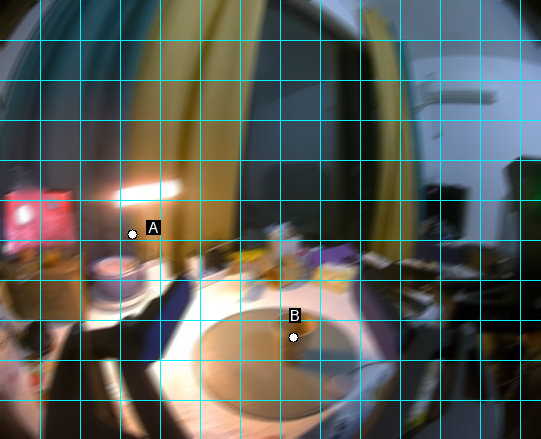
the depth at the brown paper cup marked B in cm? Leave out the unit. 30
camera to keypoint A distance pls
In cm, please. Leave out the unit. 53
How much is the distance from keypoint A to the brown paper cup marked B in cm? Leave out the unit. 51
